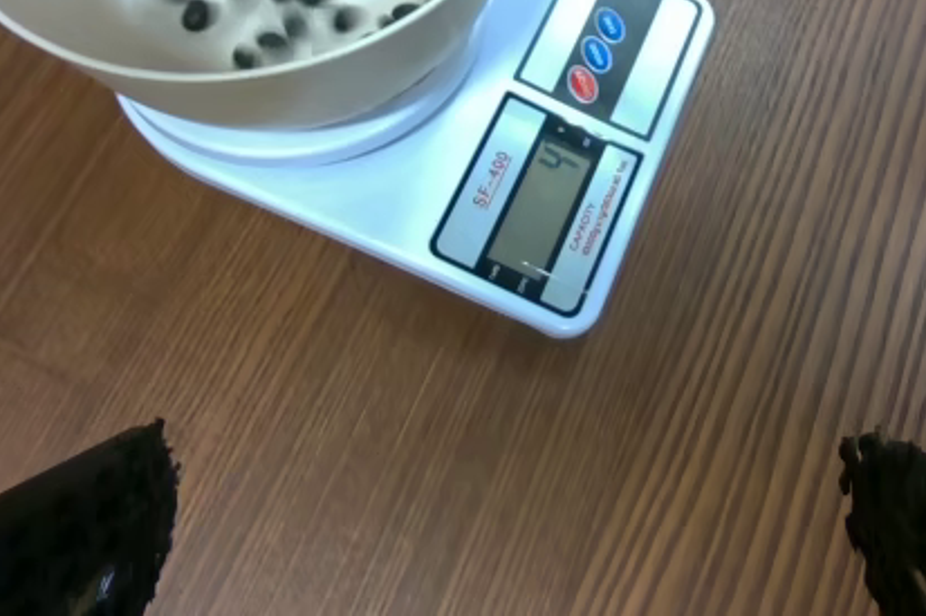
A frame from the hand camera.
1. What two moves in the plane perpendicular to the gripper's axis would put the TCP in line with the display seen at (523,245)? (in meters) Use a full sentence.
In gripper coordinates, pointing the fingers straight at the display seen at (523,245) calls for a shift of 0.001 metres to the left and 0.048 metres down.
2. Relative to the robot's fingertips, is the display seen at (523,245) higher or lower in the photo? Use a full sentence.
The display seen at (523,245) is higher in the photo.
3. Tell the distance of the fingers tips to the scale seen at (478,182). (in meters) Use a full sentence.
Measured at the fingertips, my distance to the scale seen at (478,182) is 0.168 metres.
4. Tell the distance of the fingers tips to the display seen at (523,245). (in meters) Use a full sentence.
Measured at the fingertips, my distance to the display seen at (523,245) is 0.158 metres.
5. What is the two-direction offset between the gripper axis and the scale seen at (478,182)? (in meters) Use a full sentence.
To line the gripper up with the scale seen at (478,182) in its own frame, it should move 0.017 metres to the left and 0.030 metres down.
